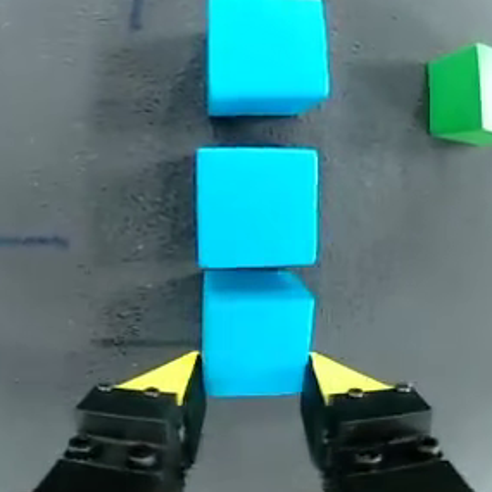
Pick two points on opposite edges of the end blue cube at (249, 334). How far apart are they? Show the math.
Physical size ≈ 3.0 cm
Opposite edges: (202, 334), (313, 334)
Apparent size = 313 − 202 = 111 px
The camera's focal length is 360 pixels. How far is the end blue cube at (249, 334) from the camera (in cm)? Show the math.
Distance = focal length × physical size ÷ apparent size = 360 × 3.0 ÷ 111 = 9.7 cm
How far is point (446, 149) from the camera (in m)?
0.126
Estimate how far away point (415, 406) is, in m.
0.067
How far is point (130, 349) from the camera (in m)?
0.119
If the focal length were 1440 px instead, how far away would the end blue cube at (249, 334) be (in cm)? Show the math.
Distance = focal length × physical size ÷ apparent size = 1440 × 3.0 ÷ 111 = 38.9 cm
